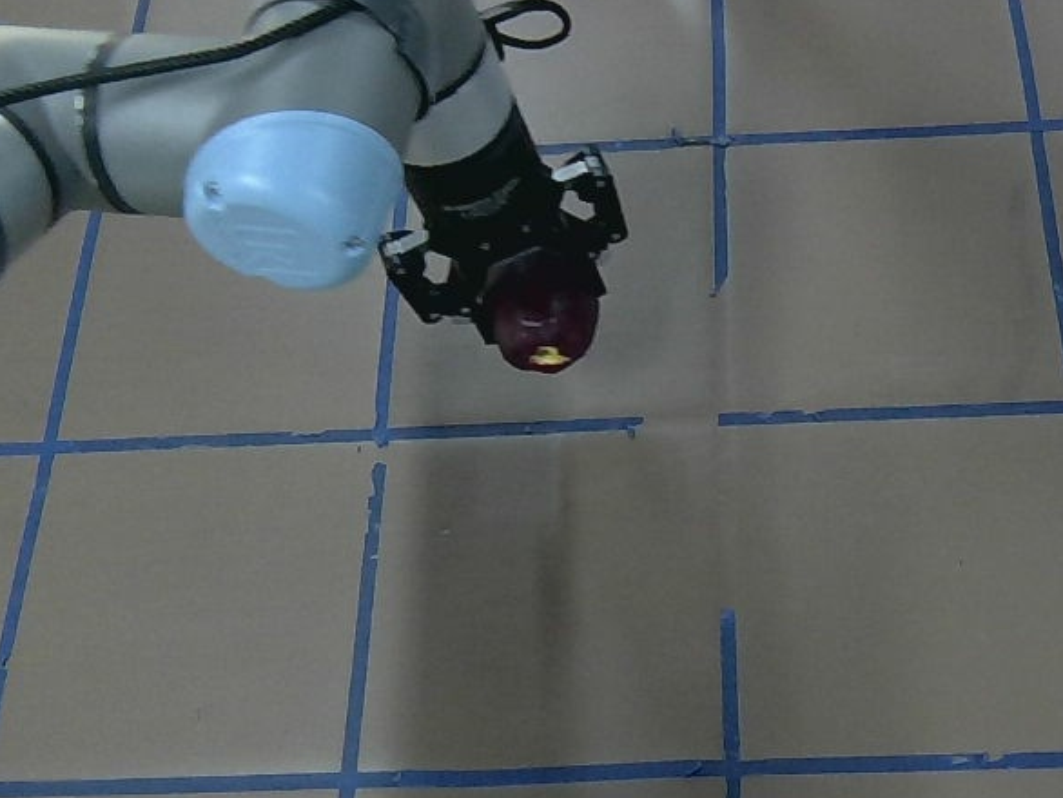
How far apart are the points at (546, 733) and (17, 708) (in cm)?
35.2
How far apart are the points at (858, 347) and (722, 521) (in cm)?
16.2
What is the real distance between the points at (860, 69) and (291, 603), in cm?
58.7
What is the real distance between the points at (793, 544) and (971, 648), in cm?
13.2
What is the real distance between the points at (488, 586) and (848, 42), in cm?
51.9
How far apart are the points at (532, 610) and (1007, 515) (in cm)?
32.2
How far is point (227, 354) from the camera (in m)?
0.933
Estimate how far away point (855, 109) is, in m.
0.989
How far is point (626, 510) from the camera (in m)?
0.863
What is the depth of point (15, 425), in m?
0.911
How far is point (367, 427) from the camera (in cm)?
89.7
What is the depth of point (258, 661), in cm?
83.2
